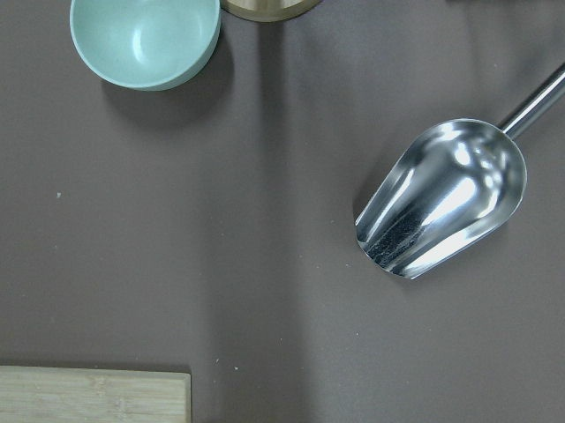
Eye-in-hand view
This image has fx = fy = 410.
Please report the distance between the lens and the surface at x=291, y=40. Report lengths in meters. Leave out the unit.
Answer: 0.390
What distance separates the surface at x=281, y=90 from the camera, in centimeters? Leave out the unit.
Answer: 39.0
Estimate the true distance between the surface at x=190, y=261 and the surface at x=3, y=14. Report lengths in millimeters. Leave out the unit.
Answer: 329
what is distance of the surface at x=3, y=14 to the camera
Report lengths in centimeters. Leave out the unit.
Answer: 42.7
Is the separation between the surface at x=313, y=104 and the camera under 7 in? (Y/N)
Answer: N
